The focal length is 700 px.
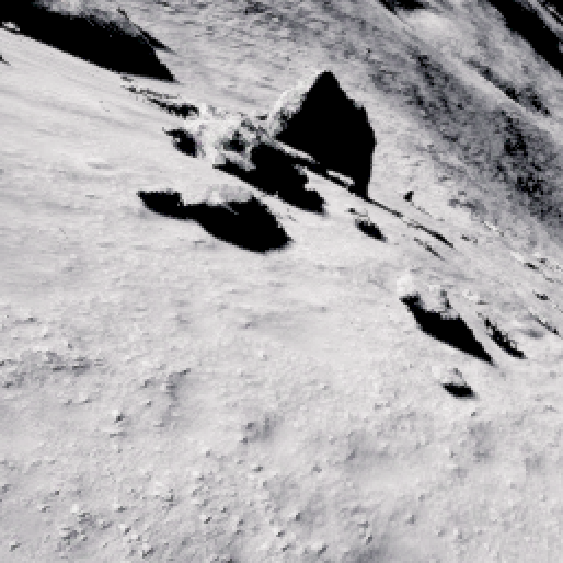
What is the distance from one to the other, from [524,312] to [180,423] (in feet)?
34.7

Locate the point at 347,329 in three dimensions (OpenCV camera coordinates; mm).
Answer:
(1044, 776, 10631)

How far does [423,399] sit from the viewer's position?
965 centimetres

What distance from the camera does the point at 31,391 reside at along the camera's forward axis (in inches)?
284

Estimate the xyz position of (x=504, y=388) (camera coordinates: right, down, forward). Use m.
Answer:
(3.67, 1.77, 10.93)

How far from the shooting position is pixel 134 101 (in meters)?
19.1

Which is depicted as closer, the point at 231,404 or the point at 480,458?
the point at 231,404

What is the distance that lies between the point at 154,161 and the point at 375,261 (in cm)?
435

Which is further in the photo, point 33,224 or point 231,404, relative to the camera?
point 33,224

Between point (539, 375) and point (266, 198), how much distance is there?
20.2 feet

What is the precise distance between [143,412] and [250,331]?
94.7 inches

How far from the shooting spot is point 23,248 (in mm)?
9253

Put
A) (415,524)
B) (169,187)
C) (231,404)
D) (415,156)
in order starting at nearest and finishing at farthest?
(415,524) < (231,404) < (169,187) < (415,156)

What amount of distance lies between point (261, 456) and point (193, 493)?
3.28ft

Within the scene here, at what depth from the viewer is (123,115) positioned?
1590cm

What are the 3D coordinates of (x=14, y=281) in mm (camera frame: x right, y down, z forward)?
(-2970, 76, 8595)

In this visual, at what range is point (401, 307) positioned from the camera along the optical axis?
12.0 metres

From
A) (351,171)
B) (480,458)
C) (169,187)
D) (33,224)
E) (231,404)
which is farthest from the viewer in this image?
(351,171)

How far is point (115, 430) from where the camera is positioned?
23.7 ft

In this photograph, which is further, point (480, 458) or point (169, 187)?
point (169, 187)

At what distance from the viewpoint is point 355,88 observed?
56.7 metres

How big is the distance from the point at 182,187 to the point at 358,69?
5317 cm

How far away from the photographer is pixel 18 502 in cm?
608
